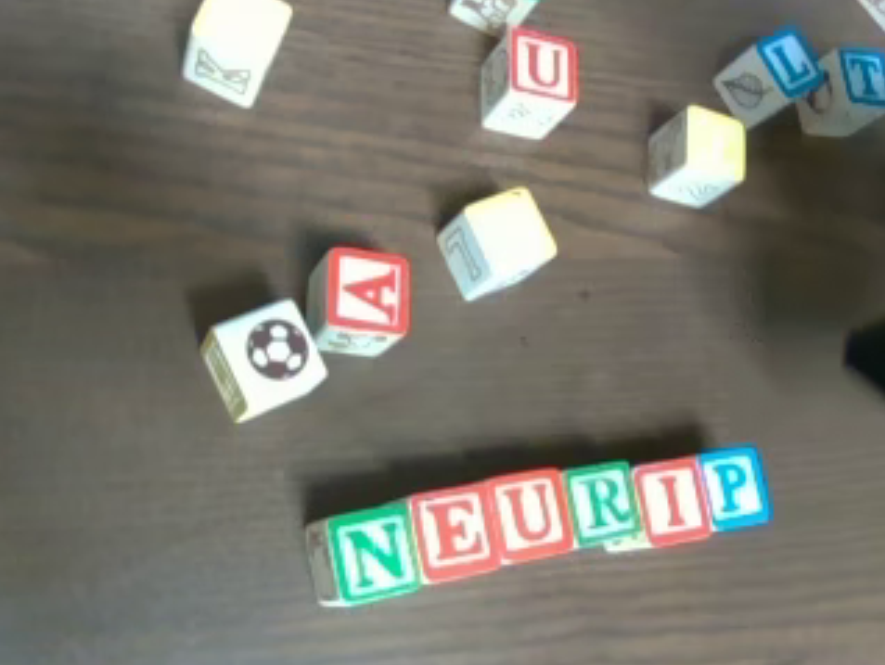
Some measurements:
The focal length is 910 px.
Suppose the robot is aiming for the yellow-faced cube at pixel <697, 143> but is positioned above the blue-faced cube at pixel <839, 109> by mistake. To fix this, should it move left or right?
left
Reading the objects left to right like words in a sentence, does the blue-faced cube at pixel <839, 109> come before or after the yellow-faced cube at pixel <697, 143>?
after
